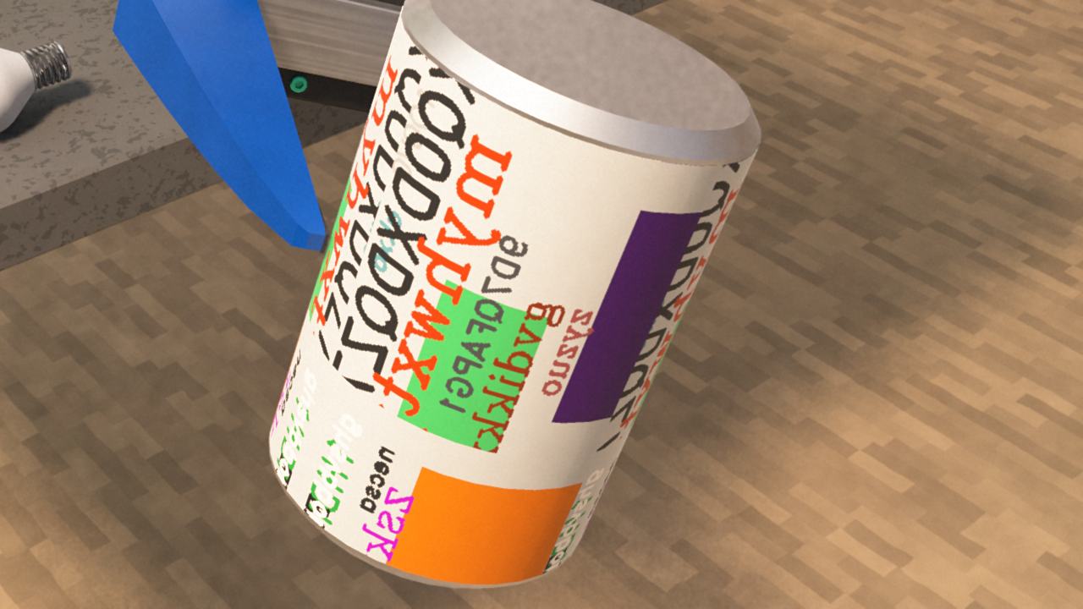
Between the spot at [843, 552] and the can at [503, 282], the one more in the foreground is the can at [503, 282].
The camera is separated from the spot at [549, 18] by 28.6 cm.
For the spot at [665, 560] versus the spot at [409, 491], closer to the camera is the spot at [409, 491].
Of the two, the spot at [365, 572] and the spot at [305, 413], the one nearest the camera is the spot at [305, 413].
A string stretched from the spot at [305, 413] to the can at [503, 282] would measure 5.9 cm.
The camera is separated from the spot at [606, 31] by 29.1 cm.
